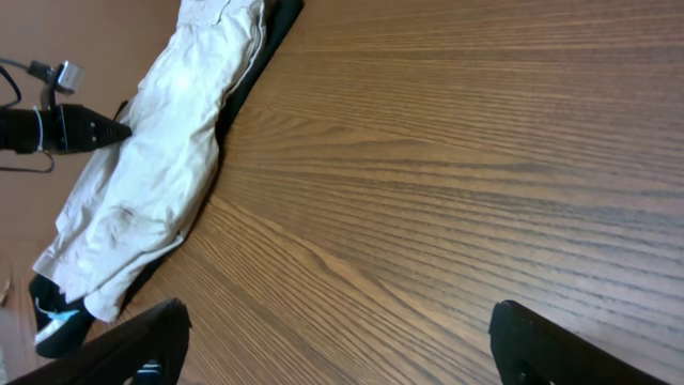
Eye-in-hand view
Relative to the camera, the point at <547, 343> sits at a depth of 2.8 in.
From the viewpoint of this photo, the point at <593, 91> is 9.3 in away.
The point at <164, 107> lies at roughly 20.5 in from the camera.
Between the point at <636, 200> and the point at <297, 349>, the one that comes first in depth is the point at <636, 200>.
